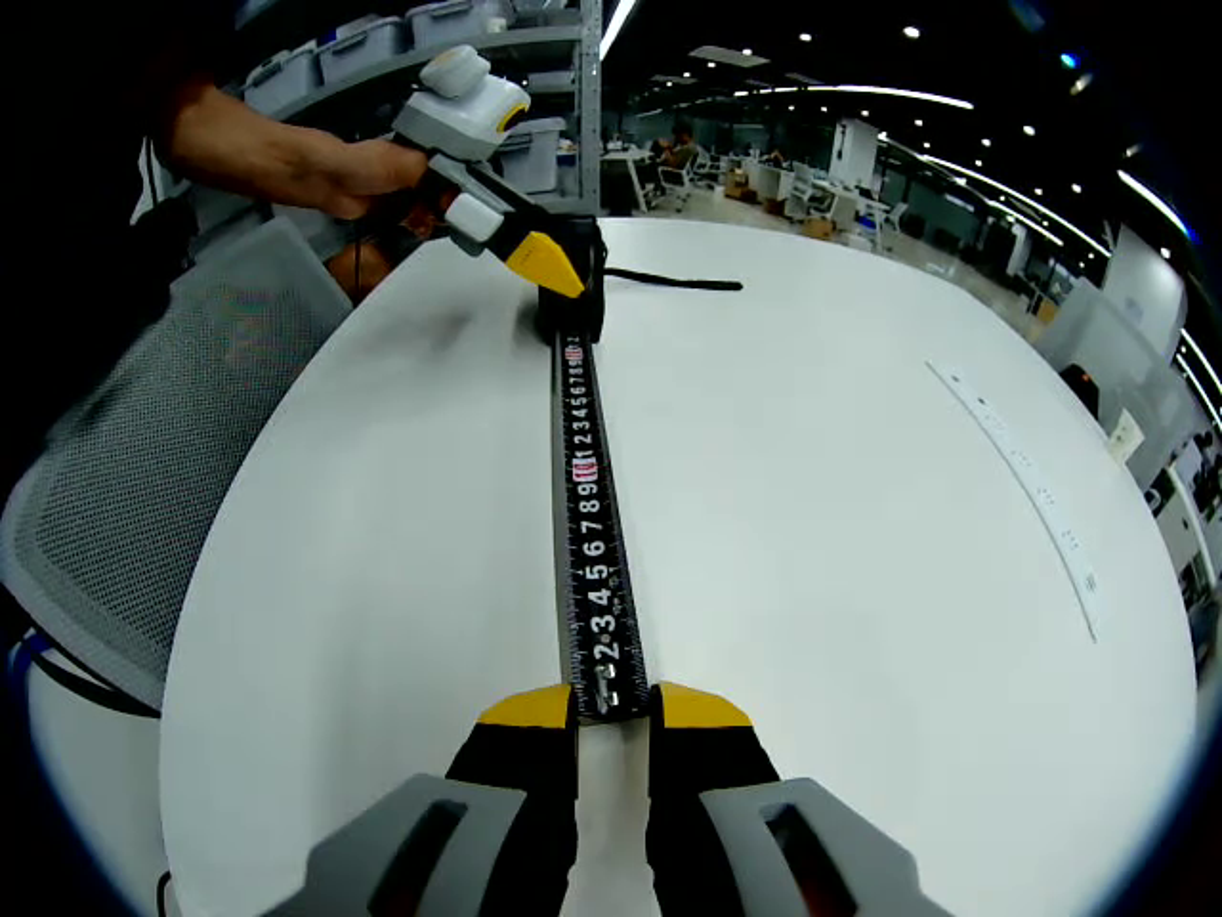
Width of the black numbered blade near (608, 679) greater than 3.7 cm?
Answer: no
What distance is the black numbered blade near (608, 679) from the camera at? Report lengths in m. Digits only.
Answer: 0.113
